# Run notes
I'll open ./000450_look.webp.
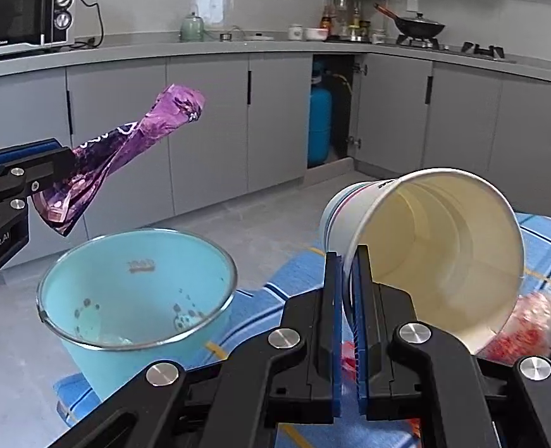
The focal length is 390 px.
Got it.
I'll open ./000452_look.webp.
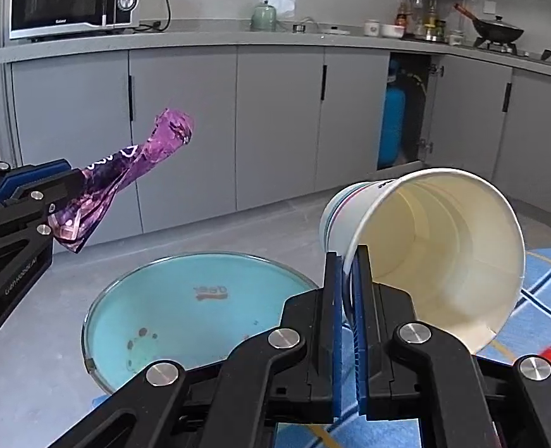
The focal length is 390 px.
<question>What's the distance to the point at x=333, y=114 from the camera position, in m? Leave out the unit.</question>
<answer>1.64</answer>
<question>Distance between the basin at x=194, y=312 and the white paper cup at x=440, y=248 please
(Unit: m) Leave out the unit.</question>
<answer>0.34</answer>
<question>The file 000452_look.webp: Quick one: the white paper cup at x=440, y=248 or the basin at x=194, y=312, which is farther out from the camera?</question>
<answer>basin</answer>
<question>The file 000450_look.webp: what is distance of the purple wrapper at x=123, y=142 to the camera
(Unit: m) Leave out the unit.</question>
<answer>0.22</answer>
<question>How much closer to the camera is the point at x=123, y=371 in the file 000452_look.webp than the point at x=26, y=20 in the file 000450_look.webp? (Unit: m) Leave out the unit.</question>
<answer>0.66</answer>
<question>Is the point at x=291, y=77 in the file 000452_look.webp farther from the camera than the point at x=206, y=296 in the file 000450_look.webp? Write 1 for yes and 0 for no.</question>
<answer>1</answer>
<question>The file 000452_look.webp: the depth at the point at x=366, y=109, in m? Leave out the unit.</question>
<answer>1.73</answer>
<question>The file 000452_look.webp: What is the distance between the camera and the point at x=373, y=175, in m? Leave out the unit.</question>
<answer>1.96</answer>
